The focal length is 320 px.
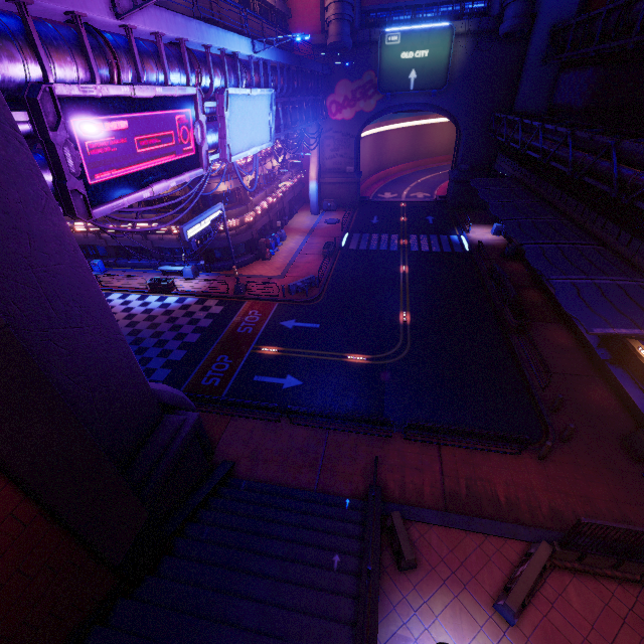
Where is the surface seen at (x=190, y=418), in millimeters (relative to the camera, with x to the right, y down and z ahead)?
(-4636, 3392, 11367)

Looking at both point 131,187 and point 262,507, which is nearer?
point 131,187

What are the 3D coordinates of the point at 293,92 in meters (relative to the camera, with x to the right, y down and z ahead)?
(-2.39, -19.20, 26.89)

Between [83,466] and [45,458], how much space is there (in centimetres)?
91

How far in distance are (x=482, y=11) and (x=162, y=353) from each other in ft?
151

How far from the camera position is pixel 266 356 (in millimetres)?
20281

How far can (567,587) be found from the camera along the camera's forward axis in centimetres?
1010

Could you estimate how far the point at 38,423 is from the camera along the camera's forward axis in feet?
18.6

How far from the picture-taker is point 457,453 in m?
14.0

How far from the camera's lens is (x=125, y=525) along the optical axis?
783cm

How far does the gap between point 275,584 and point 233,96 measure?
1934cm

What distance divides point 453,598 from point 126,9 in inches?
802

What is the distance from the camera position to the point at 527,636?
9.25m

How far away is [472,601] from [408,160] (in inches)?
2790

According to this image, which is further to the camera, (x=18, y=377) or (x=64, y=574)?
(x=64, y=574)

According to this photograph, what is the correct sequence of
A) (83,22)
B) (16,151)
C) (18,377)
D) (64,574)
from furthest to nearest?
1. (83,22)
2. (64,574)
3. (16,151)
4. (18,377)

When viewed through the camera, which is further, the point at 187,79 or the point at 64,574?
the point at 187,79

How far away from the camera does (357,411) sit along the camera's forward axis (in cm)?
1642

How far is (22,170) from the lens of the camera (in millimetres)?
6176

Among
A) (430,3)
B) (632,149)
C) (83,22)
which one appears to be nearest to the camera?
(83,22)

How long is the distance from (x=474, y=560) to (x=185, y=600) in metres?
9.01

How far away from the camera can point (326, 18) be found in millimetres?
32438

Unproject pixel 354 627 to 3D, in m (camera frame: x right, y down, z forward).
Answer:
(0.77, 7.21, 7.61)
